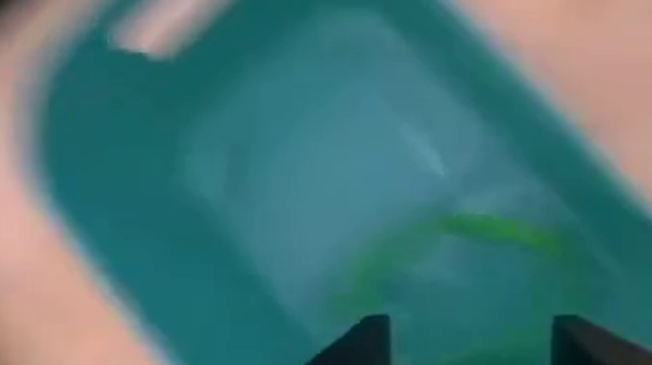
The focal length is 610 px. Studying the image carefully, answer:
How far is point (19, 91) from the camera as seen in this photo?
0.743ft

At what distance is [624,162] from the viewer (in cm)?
16.8

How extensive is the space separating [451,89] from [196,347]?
0.331ft

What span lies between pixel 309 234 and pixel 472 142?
2.20 inches

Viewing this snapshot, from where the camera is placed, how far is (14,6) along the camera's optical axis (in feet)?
0.753

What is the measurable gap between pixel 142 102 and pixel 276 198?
0.046 metres

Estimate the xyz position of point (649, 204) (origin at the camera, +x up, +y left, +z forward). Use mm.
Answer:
(-6, -93, 164)

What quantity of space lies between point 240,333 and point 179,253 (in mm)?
29

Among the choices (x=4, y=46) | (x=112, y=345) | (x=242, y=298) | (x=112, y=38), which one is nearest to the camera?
(x=112, y=38)

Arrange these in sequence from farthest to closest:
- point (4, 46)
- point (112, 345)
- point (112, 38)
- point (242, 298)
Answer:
1. point (4, 46)
2. point (112, 345)
3. point (242, 298)
4. point (112, 38)

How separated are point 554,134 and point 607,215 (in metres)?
0.028

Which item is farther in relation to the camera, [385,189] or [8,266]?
[8,266]

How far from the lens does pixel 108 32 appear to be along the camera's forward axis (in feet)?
0.514

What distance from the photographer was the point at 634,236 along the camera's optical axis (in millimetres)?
161

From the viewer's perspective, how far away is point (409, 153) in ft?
0.600

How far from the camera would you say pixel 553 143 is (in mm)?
169

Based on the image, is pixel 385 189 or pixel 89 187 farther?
pixel 385 189

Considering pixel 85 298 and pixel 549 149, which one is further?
pixel 85 298

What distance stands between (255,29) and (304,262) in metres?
0.069

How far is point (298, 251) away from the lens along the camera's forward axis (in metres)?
0.188

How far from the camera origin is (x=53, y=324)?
21.3 centimetres

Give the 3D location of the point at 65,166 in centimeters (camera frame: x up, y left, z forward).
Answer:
(0.3, 6.1, 15.5)

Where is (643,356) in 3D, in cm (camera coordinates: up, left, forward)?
(-2.4, -4.4, 7.8)
